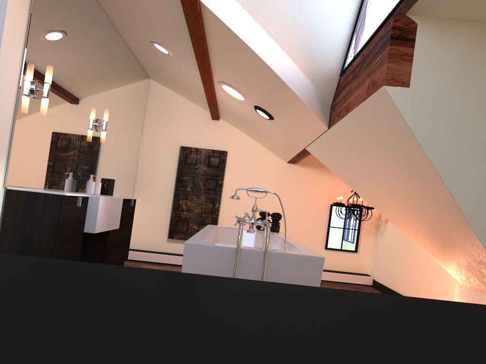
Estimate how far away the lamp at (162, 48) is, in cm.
399.5
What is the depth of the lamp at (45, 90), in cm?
278.3
